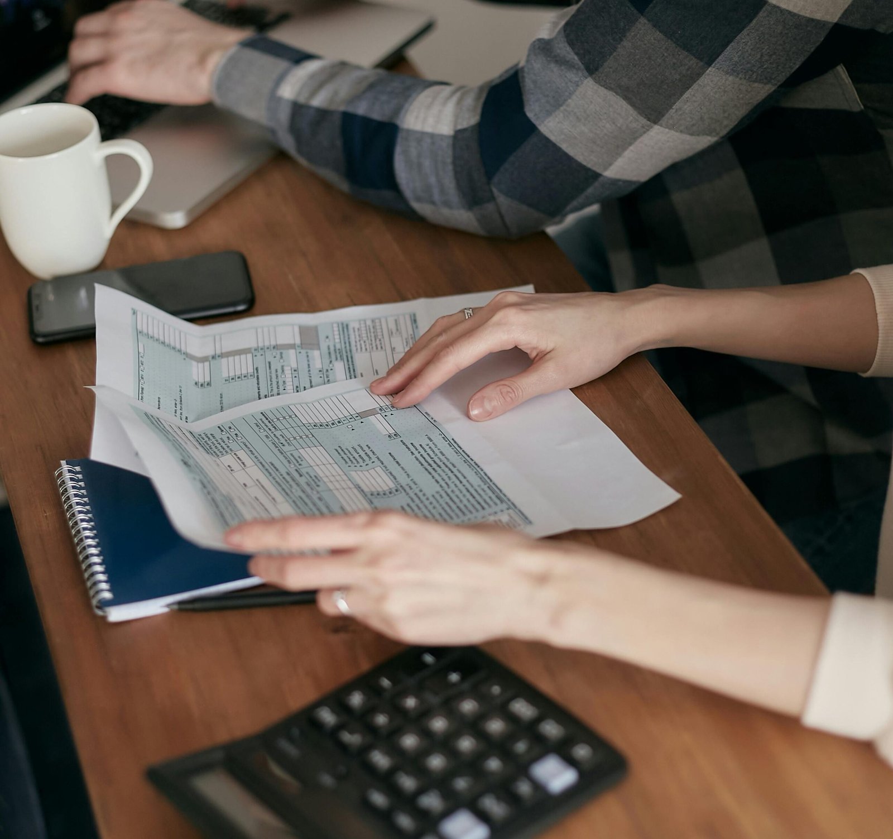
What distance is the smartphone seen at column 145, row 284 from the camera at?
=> Around 90.5 cm.
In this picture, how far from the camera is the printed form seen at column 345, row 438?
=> Around 79.1 cm.
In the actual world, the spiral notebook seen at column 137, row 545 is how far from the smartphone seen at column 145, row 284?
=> Around 23.4 cm.
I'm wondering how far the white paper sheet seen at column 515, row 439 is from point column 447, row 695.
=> Around 18.5 cm.
